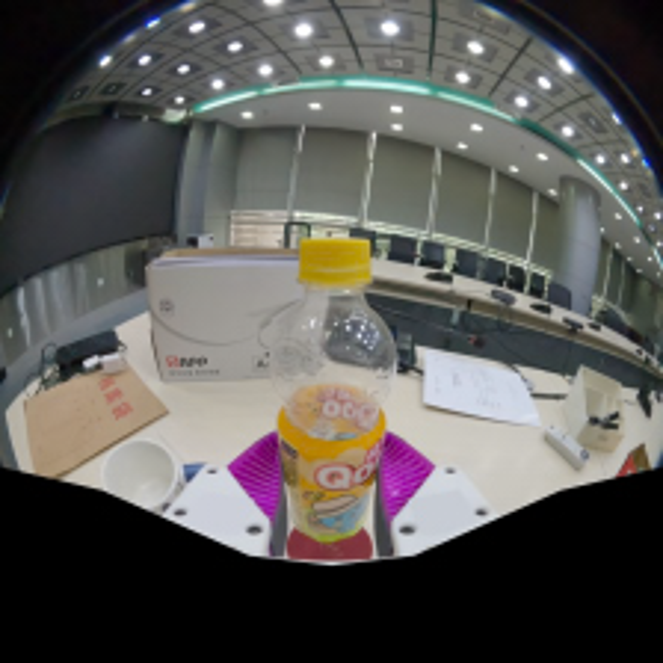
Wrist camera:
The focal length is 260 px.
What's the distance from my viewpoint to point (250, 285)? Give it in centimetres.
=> 39.1 cm
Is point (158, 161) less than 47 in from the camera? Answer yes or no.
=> No
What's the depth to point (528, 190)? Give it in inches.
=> 157.8 in
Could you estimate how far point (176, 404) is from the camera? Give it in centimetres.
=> 36.6 cm
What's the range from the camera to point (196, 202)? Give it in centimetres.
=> 361.2 cm
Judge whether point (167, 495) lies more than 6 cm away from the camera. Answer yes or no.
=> Yes
